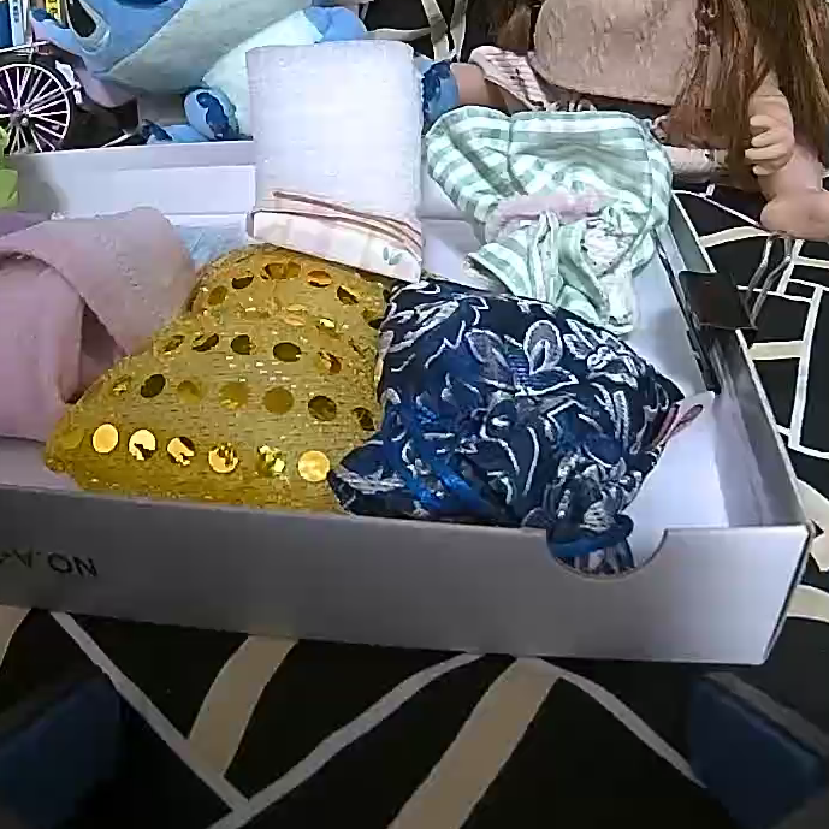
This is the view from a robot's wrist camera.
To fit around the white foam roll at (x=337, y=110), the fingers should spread 4.5 cm.
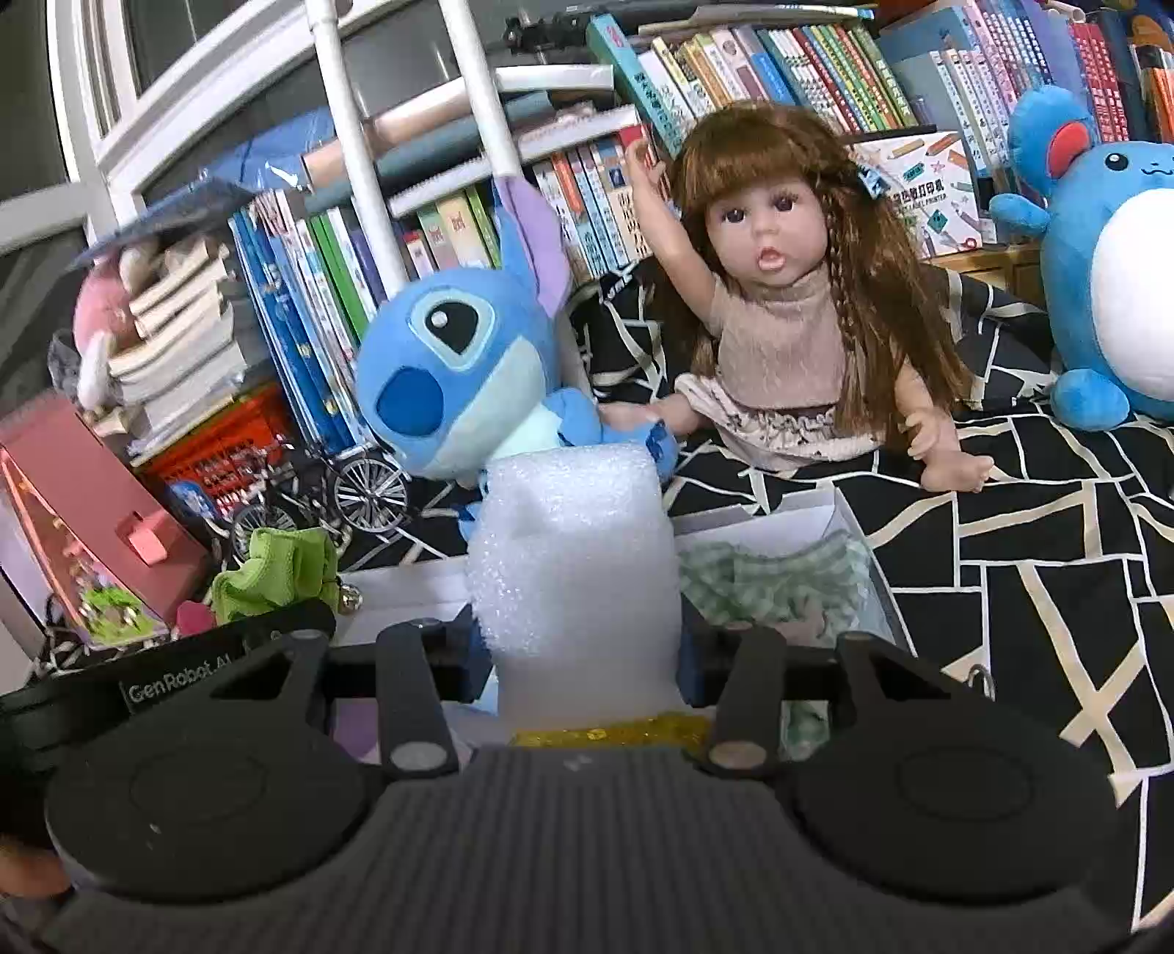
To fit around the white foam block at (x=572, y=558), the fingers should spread 4.7 cm.
